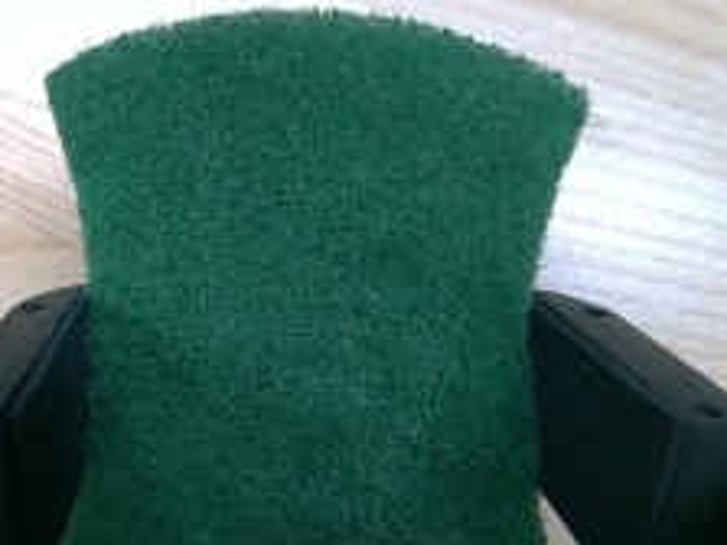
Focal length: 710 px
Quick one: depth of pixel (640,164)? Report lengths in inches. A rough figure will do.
Its depth is about 6 in.
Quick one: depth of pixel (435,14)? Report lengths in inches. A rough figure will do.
Its depth is about 6 in.
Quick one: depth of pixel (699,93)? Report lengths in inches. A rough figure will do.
Its depth is about 6 in.
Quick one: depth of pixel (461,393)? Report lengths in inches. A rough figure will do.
Its depth is about 3 in.
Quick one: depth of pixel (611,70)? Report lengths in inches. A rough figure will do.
Its depth is about 6 in.
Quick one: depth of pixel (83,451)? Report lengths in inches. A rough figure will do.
Its depth is about 3 in.
